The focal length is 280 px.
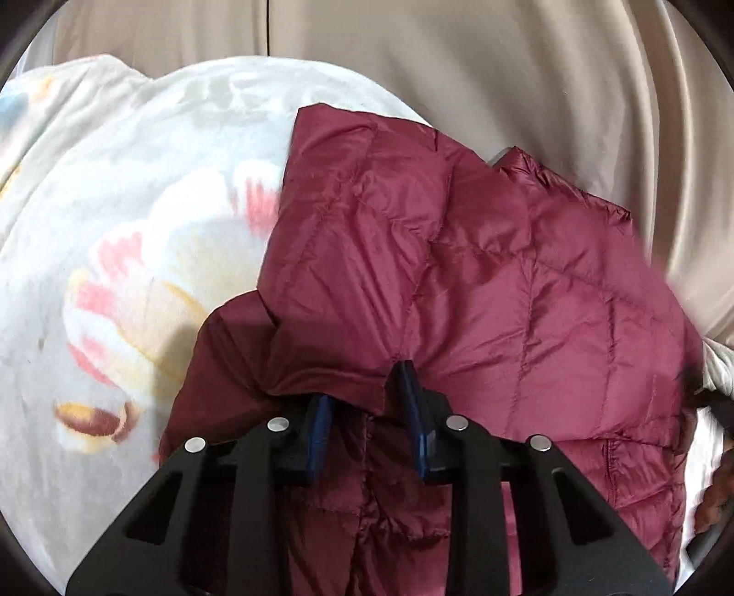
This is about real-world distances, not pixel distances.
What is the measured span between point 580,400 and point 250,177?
0.804 ft

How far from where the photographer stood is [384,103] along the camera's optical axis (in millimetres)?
211

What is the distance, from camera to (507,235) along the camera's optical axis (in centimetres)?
15.0

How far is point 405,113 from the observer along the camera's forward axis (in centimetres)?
22.1

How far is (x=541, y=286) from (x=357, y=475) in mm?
142

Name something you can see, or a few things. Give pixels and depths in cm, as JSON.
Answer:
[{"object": "beige curtain", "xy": [504, 91], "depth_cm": 18.0}, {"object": "jacket", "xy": [481, 275], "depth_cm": 13.6}, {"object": "white fleece blanket", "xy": [137, 206], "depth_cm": 13.3}]

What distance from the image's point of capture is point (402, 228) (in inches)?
5.70

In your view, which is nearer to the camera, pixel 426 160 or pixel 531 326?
pixel 531 326

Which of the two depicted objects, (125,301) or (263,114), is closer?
(125,301)

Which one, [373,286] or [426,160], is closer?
[373,286]

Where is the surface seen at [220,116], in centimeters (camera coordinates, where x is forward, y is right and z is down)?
(16.1, -11.0, -13.9)

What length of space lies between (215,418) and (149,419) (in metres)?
0.039

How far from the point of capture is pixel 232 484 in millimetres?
67

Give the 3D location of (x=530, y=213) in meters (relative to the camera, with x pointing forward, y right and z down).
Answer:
(0.170, 0.117, -0.061)

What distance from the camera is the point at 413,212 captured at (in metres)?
0.150

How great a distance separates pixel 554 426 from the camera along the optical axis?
0.114 metres

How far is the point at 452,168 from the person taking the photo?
0.186 meters

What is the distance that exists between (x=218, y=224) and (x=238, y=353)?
0.083m
